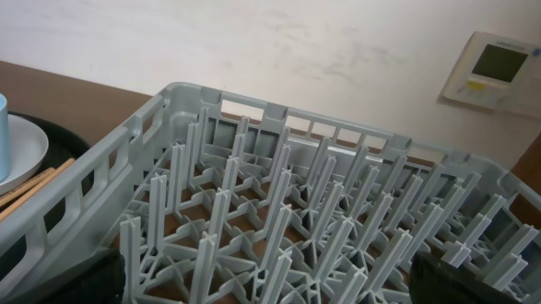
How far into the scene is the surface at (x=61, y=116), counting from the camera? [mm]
459 mm.

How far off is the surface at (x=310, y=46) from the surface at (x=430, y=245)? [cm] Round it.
39 cm.

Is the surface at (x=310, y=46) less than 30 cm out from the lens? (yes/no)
No.

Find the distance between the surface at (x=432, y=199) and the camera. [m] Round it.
0.48 m.

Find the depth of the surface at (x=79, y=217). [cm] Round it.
23 cm.

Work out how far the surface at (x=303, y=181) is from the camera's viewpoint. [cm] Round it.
46 cm.

